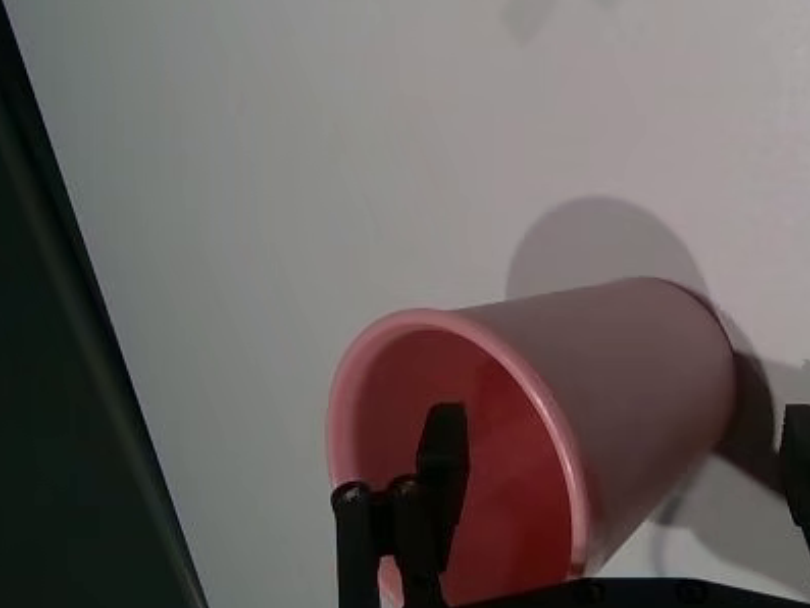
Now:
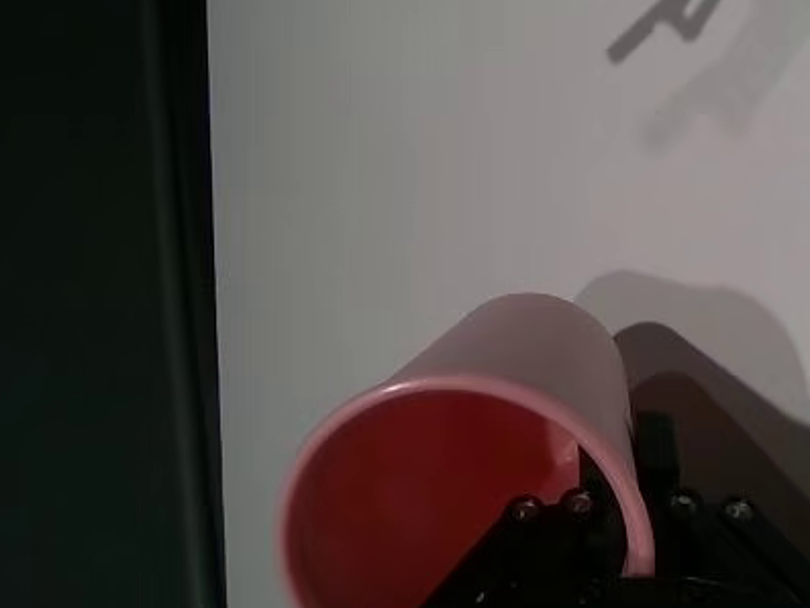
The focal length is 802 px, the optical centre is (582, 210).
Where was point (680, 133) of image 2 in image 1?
[549, 15]
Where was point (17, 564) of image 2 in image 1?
out of view
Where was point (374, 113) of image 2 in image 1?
[213, 53]
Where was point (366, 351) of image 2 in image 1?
[275, 313]
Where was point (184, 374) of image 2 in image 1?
[107, 358]
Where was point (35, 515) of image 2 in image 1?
out of view
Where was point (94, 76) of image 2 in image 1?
out of view
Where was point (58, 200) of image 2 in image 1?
out of view
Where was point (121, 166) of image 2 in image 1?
out of view
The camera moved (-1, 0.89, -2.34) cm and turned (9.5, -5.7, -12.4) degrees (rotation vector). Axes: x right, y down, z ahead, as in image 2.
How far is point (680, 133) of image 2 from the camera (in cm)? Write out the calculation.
In image 1: (549, 15)
Lens distortion: small
Without the rotation = (549, 15) rotated by (-9.5, 5.7, 12.4) degrees = (656, 156)
Parallax in x = 656 - 680 = -24 px
Pixels from centre = 656 - 582 = 74 px
Depth = (focal length × move right - pixels from centre × move ahead) / parallax = (802 × (-1) - 74 × (-2.34)) / (-24) = (-802 - (-173.16)) / (-24) = -628.84 / (-24) = 26.2 cm
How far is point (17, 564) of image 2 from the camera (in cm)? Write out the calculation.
In image 1: out of view, so can't triangulate
Depth by eye ≈ 70.5 cm
